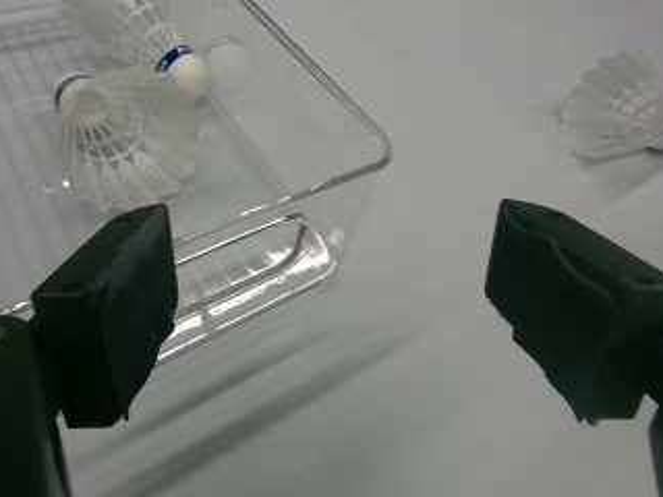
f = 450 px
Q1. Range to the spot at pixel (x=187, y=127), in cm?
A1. 21.2 centimeters.

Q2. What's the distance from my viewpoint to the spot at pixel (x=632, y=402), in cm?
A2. Around 8.0 centimeters.

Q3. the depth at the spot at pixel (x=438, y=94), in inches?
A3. 12.1 inches, roughly.

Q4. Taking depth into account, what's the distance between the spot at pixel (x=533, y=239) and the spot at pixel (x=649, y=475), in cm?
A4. roughly 15.9 centimeters

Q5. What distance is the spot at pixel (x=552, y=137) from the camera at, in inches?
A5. Somewhere near 12.0 inches.

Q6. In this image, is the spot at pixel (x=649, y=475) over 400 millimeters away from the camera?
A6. No.

